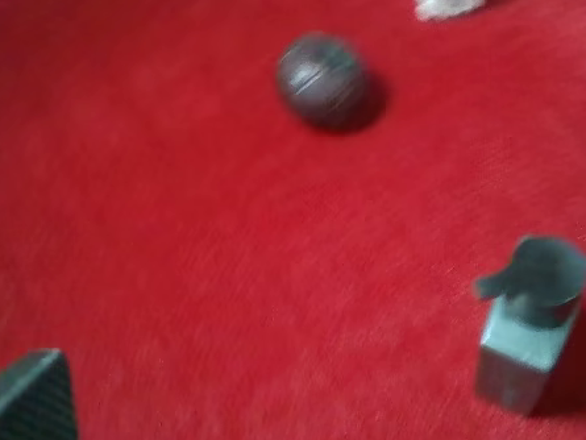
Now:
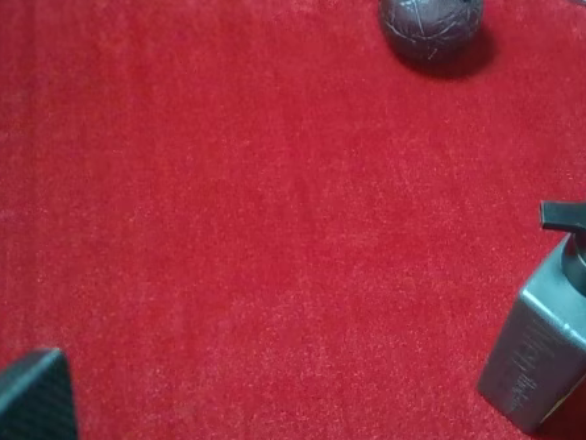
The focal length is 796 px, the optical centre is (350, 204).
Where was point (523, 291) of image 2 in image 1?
[483, 342]
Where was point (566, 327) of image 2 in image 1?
[524, 358]
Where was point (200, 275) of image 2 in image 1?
[221, 384]
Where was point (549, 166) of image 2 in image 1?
[468, 179]
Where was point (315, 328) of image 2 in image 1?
[330, 393]
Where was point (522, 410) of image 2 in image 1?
[514, 404]
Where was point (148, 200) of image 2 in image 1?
[152, 335]
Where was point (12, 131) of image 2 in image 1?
[11, 316]
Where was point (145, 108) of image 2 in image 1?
[116, 253]
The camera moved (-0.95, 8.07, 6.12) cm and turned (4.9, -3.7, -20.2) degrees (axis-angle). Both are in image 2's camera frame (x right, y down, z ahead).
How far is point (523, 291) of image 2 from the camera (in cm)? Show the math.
In image 1: (483, 342)
Lens distortion: small
With the camera's turn undone = (483, 342) rotated by (-4.9, 3.7, 20.2) degrees = (469, 462)
Parallax in y = 462 - 291 = 171 px
Pixels from centre = 462 - 204 = 258 px
Depth = (focal length · move down - pixels from centre · move ahead) / parallax = (796 · 8.07 - 258 · 6.12) / 171 = (6423.72 - 1578.96) / 171 = 4844.76 / 171 = 28.3 cm
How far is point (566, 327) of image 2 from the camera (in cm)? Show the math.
In image 1: (524, 358)
Lens distortion: small
With the camera's turn undone = (524, 358) rotated by (-4.9, 3.7, 20.2) degrees = (503, 494)
Parallax in y = 494 - 327 = 167 px
Pixels from centre = 494 - 204 = 290 px
Depth = (focal length · move down - pixels from centre · move ahead) / parallax = (796 · 8.07 - 290 · 6.12) / 167 = (6423.72 - 1774.8) / 167 = 4648.92 / 167 = 27.8 cm
